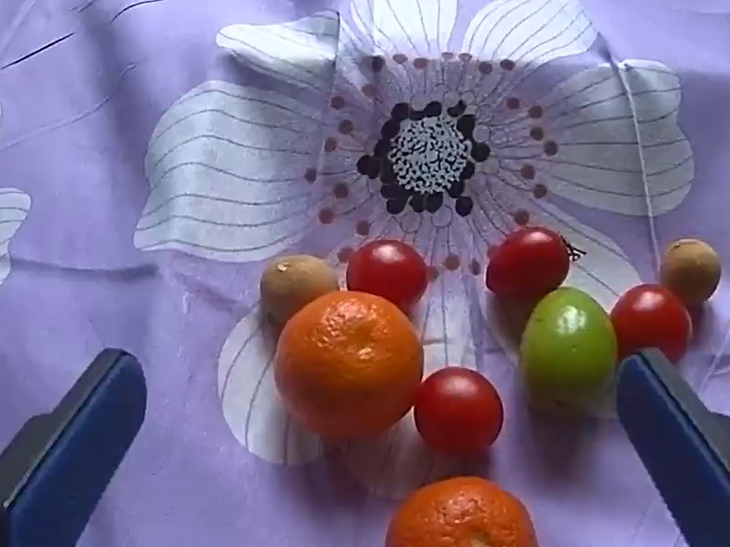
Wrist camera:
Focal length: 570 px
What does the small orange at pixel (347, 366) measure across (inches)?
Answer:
1.7 inches.
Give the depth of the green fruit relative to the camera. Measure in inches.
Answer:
6.5 inches.
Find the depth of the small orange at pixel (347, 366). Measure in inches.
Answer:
6.0 inches.
